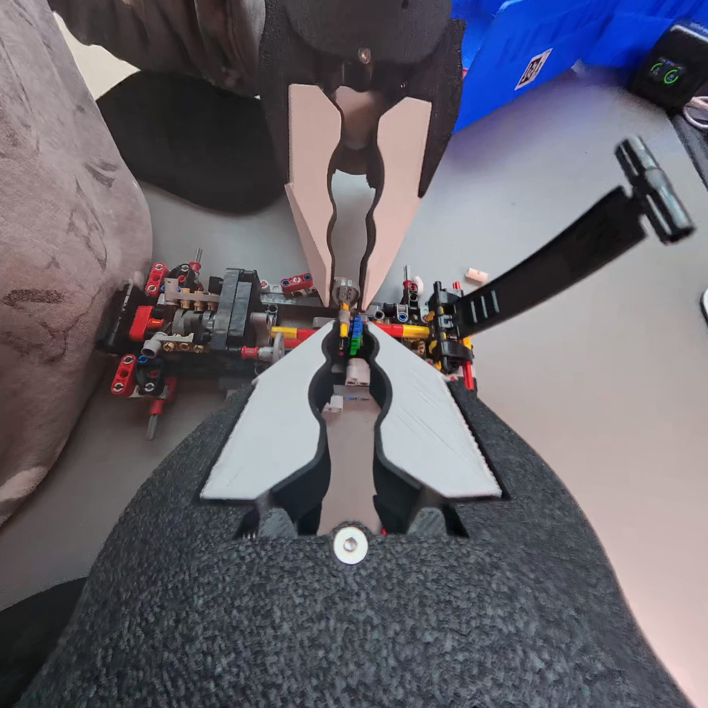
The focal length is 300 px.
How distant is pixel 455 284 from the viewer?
21.3cm

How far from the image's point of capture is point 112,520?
163mm

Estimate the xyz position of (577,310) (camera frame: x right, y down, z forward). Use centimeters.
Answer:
(18.7, -3.7, 24.9)

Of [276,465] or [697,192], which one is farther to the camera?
[697,192]

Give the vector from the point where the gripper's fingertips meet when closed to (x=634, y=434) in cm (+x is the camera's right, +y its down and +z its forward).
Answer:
(20.1, 7.2, 6.1)

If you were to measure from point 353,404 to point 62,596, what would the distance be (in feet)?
0.554

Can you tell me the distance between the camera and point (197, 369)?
178 millimetres

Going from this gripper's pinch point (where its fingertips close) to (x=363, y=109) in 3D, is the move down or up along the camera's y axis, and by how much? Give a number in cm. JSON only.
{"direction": "up", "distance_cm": 11.7}

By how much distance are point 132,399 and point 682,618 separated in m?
0.355

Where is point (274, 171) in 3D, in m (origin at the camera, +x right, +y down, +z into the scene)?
(-0.067, -0.154, 0.251)

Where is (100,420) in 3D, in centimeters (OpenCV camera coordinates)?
(-15.4, 4.1, 18.1)

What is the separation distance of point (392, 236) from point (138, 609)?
0.156 metres

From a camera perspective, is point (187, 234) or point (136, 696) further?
point (187, 234)

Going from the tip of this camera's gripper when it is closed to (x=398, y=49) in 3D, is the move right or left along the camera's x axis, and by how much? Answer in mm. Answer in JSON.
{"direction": "right", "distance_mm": 19}

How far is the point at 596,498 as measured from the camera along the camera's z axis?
0.194 m

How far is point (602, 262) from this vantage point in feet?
0.342

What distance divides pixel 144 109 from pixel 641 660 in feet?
1.322

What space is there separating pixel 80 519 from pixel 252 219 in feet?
0.755

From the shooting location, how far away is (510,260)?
262 millimetres

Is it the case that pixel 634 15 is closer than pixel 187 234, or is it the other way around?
pixel 187 234

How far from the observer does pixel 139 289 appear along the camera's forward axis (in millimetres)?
185

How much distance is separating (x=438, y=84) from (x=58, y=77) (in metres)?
0.201

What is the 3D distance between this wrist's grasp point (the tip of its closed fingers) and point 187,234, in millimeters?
178

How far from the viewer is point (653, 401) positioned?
0.225 metres

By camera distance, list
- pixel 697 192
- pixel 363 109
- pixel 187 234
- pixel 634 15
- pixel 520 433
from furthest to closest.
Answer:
pixel 634 15 > pixel 697 192 > pixel 187 234 > pixel 520 433 > pixel 363 109

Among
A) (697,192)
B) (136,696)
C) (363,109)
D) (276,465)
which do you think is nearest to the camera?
(136,696)

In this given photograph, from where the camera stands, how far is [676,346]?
0.245 metres
